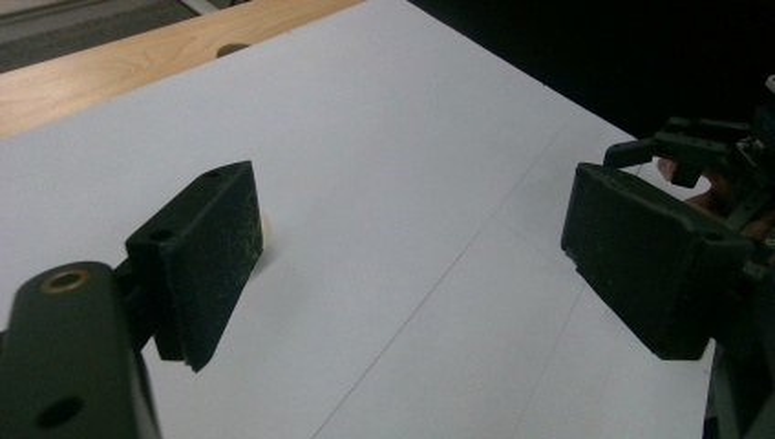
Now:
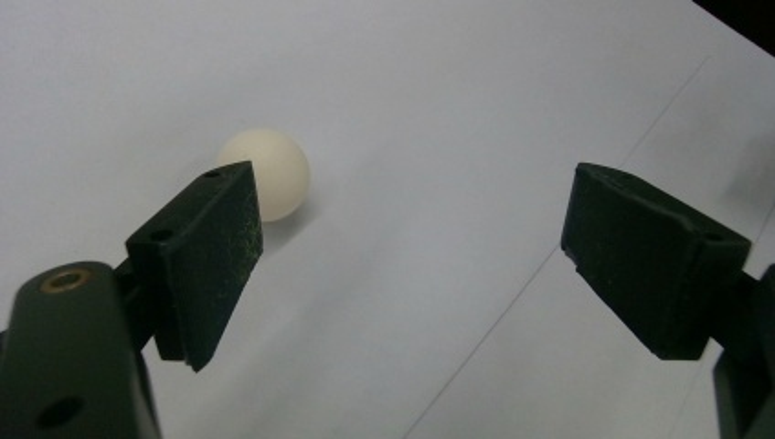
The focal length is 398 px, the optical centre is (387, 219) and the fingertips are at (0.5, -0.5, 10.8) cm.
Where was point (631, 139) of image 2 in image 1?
[506, 189]
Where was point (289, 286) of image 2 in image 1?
[259, 306]
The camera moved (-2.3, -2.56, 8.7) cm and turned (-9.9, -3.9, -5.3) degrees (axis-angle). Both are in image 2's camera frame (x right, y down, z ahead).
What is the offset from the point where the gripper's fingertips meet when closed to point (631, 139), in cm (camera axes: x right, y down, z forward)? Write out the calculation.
In image 1: (506, 189)
Lens distortion: small
Corrected for the turn = (506, 189) rotated by (9.9, 3.9, 5.3) degrees = (545, 130)
Parallax in x = 545 - 631 = -86 px
Pixels from centre = 545 - 387 = 158 px
Depth = (focal length · move right - pixels from centre · move ahead) / parallax = (398 · (-2.3) - 158 · 8.7) / (-86) = (-915.4 - 1374.6) / (-86) = -2290 / (-86) = 26.6 cm
Right of the camera ≈ 16.5 cm
Down from the camera ≈ -5.4 cm
Offset = (right, down, depth) - fingertips = (16.5, -5.4, 26.6) - (0.5, -0.5, 10.8) = (16.0, -4.9, 15.8) cm
Between the fingers? no
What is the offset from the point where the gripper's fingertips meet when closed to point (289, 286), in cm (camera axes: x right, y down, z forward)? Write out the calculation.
In image 1: (259, 306)
Lens distortion: small
Corrected for the turn = (259, 306) rotated by (9.9, 3.9, 5.3) degrees = (286, 225)
Parallax in y = 225 - 286 = -61 px
Pixels from centre = 225 - 219 = 6 px
Depth = (focal length · move down - pixels from centre · move ahead) / parallax = (398 · (-2.56) - 6 · 8.7) / (-61) = (-1018.88 - 52.2) / (-61) = -1071.08 / (-61) = 17.6 cm
Right of the camera = (x - centre x) · depth / focal length = (289 - 387) · 17.6 / 398 = -4.3 cm
Down from the camera = (y - centre y) · depth / focal length = (286 - 219) · 17.6 / 398 = 3.0 cm
Offset = (right, down, depth) - fingertips = (-4.3, 3.0, 17.6) - (0.5, -0.5, 10.8) = (-4.8, 3.5, 6.8) cm
Between the fingers? no
